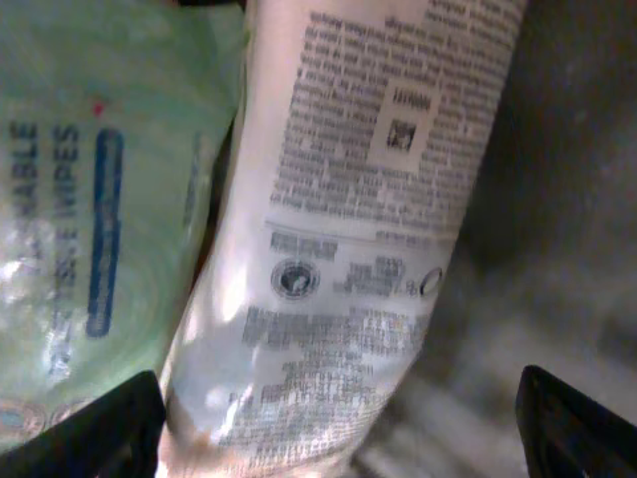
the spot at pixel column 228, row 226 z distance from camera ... 3.1 inches.
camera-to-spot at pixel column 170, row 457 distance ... 3.9 inches.
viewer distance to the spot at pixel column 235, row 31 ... 3.9 inches.
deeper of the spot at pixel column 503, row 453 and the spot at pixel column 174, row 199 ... The spot at pixel column 503, row 453.
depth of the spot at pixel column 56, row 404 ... 4.3 inches.
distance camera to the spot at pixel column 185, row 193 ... 3.7 inches.
